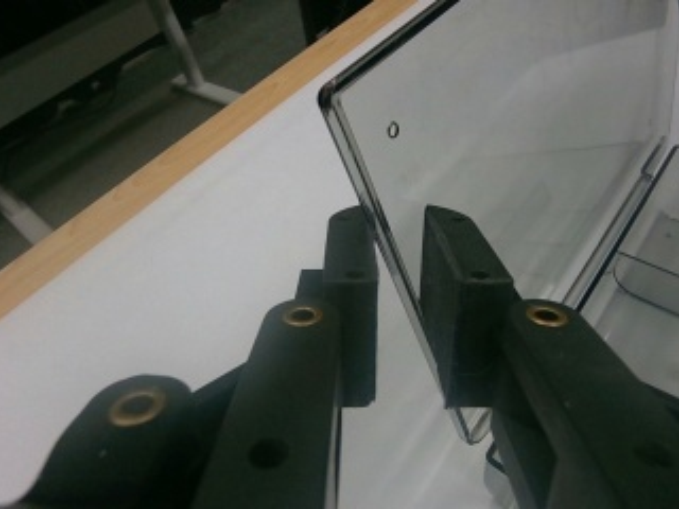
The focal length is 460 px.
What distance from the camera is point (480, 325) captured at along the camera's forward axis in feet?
0.263

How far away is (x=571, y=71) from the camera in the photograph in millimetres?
160

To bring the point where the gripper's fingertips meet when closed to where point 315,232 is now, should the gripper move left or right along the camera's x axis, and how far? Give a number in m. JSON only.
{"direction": "left", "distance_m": 0.031}

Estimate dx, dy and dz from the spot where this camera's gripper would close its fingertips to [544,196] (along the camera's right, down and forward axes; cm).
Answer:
(5.9, -2.4, 5.5)

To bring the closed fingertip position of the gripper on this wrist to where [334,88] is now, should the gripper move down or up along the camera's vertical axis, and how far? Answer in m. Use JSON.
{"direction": "up", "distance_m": 0.034}

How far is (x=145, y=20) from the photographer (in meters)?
1.574

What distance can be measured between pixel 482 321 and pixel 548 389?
22 mm

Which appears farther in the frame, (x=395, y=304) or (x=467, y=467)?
(x=395, y=304)

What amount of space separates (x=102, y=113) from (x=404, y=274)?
2060 millimetres

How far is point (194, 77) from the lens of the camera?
1742mm

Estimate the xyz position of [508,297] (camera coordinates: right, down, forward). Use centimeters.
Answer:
(2.9, 0.7, 7.8)

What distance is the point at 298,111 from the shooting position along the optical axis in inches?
14.72

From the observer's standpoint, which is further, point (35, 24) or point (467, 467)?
point (35, 24)

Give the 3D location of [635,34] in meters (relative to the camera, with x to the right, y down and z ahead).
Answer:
(0.126, -0.093, 0.187)

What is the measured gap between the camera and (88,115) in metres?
1.860

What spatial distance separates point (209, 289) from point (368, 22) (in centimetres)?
34.9

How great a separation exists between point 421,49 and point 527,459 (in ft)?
0.272

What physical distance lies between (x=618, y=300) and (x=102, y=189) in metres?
1.626

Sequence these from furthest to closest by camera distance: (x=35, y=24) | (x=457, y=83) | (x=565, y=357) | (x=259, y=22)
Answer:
1. (x=259, y=22)
2. (x=35, y=24)
3. (x=457, y=83)
4. (x=565, y=357)

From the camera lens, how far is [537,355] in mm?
64

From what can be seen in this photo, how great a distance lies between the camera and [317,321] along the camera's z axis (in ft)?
0.240

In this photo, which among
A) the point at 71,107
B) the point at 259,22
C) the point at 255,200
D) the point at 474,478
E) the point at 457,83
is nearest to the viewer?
the point at 457,83

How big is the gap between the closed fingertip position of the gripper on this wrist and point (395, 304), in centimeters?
13.4

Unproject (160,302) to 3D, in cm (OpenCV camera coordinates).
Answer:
(-10.4, 2.8, 27.3)

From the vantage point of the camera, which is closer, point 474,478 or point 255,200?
point 474,478

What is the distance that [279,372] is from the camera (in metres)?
0.063

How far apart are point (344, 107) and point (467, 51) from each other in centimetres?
4.2
